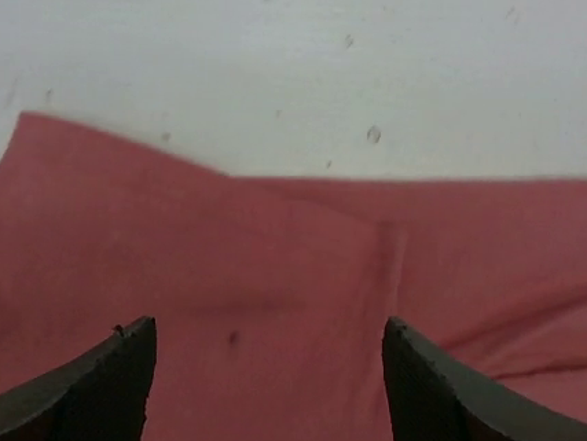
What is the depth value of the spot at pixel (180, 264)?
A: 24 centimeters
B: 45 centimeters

A

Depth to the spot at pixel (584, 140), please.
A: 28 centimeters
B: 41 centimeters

A

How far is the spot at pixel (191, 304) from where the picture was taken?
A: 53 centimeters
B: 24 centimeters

B

